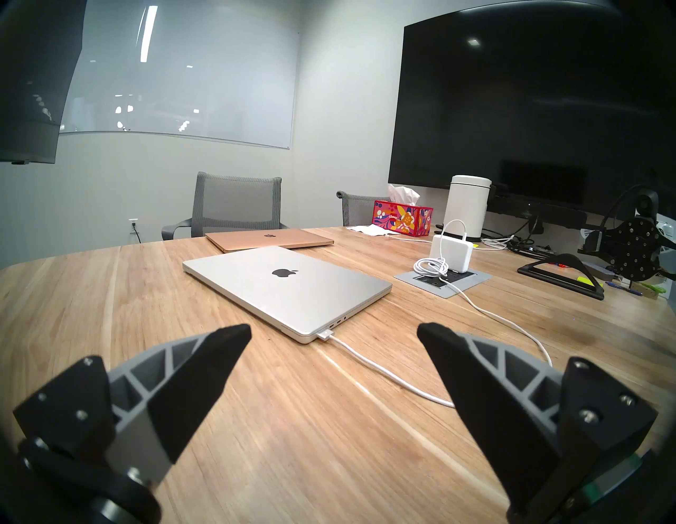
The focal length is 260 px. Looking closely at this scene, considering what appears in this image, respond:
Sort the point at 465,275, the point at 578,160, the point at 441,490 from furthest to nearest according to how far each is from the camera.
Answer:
the point at 578,160 > the point at 465,275 > the point at 441,490

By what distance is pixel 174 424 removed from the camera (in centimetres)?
6.5

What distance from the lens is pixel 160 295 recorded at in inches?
13.88

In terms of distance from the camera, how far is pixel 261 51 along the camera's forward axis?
6.919ft

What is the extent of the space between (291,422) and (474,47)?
1515 mm

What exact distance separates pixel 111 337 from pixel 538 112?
1374 millimetres

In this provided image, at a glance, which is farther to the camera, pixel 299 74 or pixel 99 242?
pixel 299 74

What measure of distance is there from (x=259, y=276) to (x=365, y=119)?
1728 mm

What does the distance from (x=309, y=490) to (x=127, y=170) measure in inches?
96.64

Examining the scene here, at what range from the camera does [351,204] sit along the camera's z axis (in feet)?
3.856

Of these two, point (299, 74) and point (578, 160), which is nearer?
point (578, 160)

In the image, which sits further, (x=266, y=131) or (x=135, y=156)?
(x=266, y=131)

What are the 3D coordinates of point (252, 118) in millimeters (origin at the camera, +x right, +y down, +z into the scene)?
(-769, -1307, 2249)

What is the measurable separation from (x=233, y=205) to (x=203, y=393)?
1385 mm

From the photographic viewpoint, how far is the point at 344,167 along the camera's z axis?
6.554 feet

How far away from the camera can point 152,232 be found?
2017 millimetres

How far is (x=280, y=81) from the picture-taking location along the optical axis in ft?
7.540

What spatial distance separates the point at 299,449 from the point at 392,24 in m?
2.178

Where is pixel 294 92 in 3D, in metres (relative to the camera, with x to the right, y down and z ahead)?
(-0.411, -1.671, 2.410)

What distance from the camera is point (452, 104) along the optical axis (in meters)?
1.123

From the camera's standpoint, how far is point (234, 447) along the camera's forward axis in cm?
16.0

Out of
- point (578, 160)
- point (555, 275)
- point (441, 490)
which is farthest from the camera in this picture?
point (578, 160)

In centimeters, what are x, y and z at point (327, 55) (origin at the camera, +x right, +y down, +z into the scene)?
(-6.9, -174.2, 198.1)
